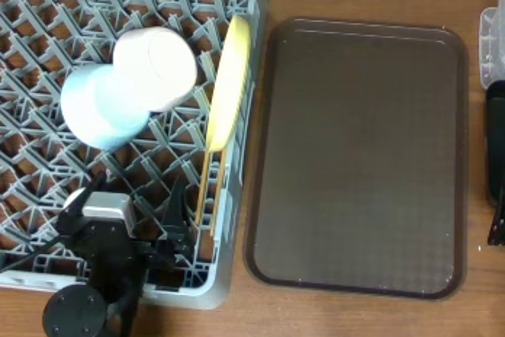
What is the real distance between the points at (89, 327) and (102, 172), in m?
0.212
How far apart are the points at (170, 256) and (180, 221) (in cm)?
5.4
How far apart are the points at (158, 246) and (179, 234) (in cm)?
2.7
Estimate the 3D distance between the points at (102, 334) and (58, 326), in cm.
3.9
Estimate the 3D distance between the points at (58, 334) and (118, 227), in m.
0.139
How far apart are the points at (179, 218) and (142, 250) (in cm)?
4.9
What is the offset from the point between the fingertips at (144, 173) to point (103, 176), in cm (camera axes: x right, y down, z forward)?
-4.6, 0.3, -0.3
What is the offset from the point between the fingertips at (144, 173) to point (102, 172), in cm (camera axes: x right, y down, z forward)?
-4.6, -0.2, -0.8
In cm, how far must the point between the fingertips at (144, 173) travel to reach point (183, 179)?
5.0
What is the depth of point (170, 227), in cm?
69.1
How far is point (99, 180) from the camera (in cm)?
74.3
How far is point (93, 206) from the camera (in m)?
0.757
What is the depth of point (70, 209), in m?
0.707
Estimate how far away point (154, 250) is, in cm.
68.2
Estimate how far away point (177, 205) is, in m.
0.712
